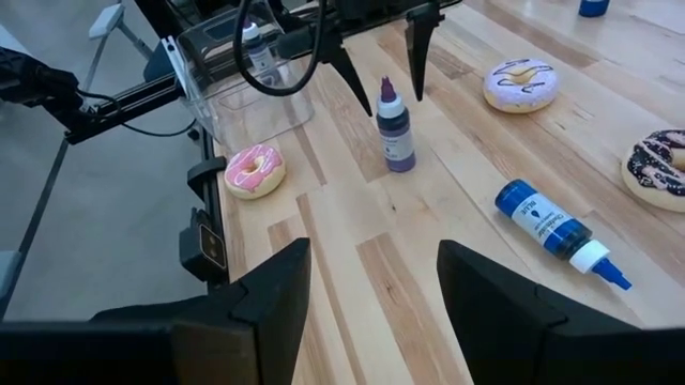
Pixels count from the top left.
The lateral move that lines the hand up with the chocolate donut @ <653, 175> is 10.2 in to the right.
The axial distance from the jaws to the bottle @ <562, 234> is 6.3 in.
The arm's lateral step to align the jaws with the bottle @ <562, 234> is 6.8 in to the right.
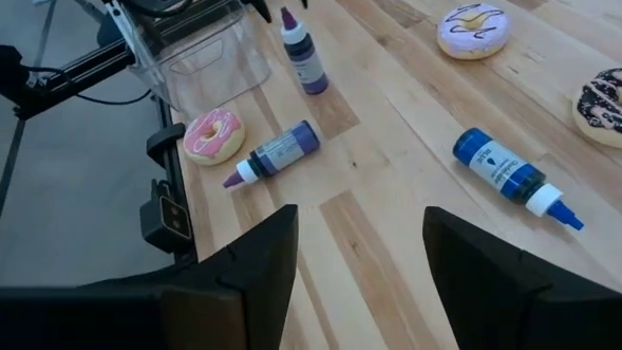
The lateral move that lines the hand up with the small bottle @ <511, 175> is 5.7 in to the right.
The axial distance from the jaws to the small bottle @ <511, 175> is 6.8 in.
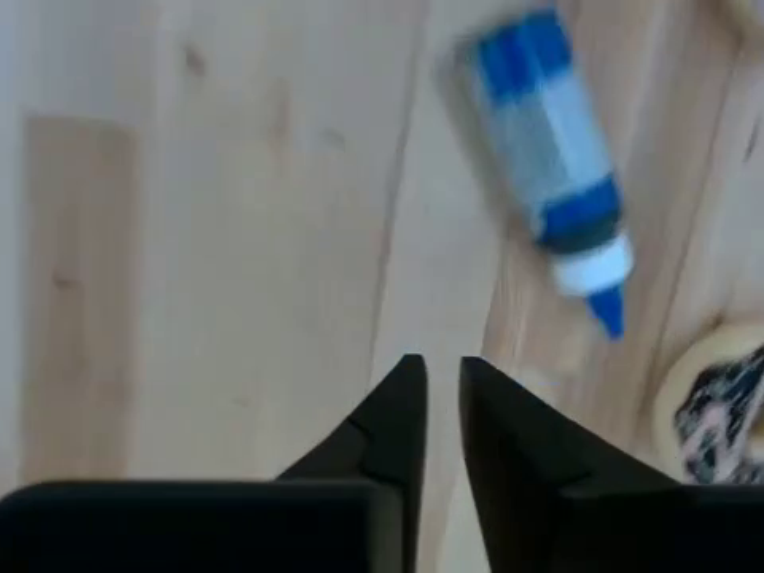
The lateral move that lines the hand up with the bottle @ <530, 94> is 1.3 in to the right.
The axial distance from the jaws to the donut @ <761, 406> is 3.0 in.
